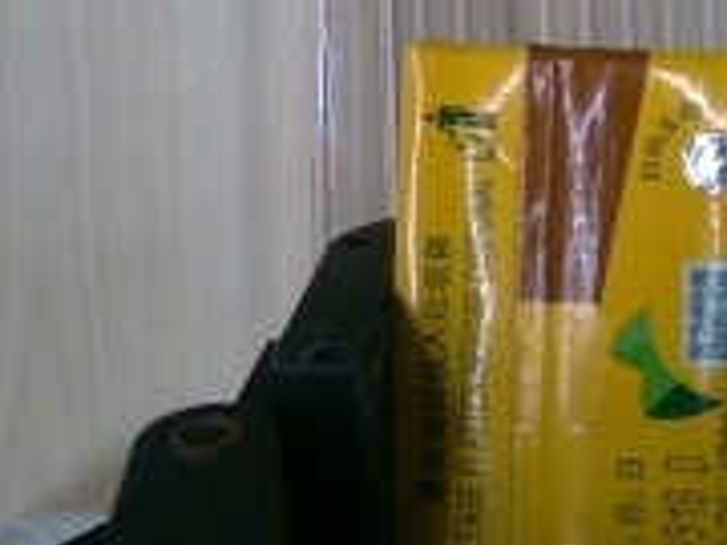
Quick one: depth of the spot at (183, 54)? roughly 226 millimeters
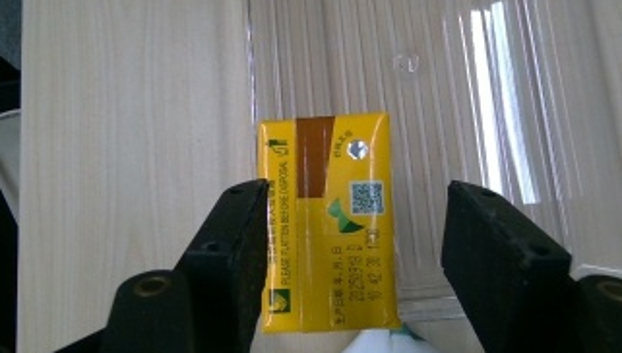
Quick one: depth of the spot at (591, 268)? roughly 222 millimeters
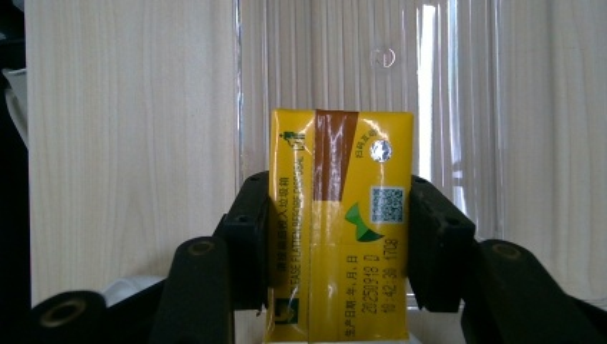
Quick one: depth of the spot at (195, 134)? roughly 204 millimeters
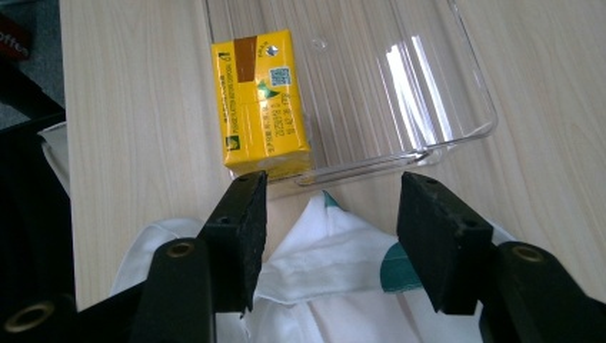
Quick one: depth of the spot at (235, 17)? roughly 288 millimeters
